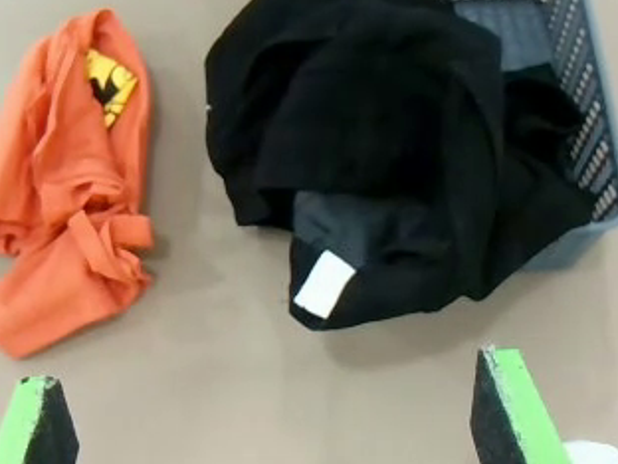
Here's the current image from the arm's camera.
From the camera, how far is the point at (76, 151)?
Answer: 63.7 centimetres.
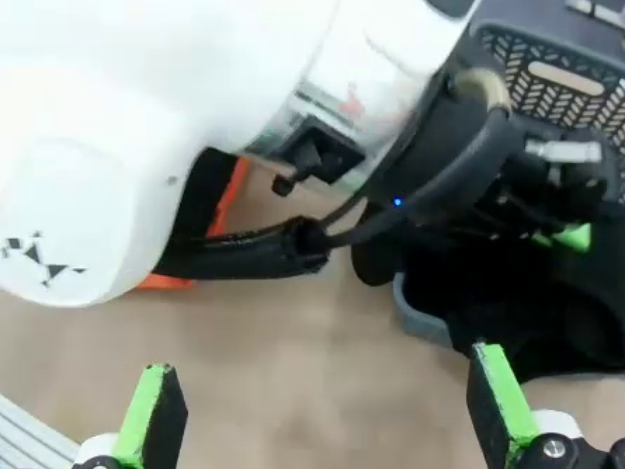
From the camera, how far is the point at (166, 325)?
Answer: 49.9 centimetres.
